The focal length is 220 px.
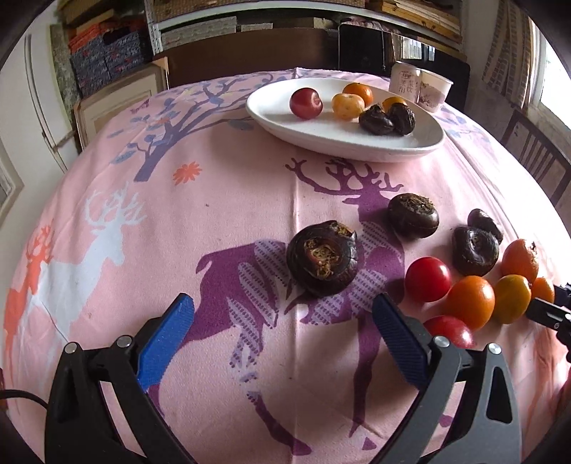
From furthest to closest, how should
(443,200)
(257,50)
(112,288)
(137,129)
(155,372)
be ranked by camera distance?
(257,50) > (137,129) > (443,200) > (112,288) > (155,372)

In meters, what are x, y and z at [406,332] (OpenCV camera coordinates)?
(0.050, 0.039, 0.072)

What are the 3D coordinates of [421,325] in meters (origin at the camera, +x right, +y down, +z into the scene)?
(0.059, 0.038, 0.074)

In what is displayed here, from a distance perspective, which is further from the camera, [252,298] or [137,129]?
[137,129]

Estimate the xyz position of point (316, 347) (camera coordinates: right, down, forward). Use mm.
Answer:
(18, 60, 105)

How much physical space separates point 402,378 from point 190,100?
49.5 cm

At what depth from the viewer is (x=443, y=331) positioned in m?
0.078

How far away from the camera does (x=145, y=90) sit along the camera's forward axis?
2.499ft

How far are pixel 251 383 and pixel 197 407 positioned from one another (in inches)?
1.34

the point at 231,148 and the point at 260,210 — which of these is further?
the point at 231,148

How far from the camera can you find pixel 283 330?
11.2cm

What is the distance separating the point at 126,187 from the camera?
7.51 inches

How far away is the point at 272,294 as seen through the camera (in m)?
0.125

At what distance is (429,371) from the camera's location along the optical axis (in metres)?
0.053

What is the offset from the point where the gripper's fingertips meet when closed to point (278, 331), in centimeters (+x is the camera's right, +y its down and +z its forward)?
(-0.2, 1.8, -1.9)

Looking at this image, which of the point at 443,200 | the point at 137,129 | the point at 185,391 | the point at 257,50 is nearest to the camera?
the point at 185,391

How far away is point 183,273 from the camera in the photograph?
0.134m

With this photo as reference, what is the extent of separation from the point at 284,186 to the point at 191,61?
3.619 feet

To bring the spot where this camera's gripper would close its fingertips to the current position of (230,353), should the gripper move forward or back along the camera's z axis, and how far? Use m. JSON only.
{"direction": "back", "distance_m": 0.027}

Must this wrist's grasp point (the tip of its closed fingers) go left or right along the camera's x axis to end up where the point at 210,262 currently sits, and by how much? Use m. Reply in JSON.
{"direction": "left", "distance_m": 0.047}

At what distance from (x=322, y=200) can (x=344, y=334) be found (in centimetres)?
10.3

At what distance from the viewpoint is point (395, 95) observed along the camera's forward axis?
274 millimetres

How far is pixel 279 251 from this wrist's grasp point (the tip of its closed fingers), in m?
0.027

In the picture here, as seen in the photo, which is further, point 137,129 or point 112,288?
point 137,129

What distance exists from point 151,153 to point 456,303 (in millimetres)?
333

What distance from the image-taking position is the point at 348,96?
0.753 feet

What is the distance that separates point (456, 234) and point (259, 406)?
0.171 m
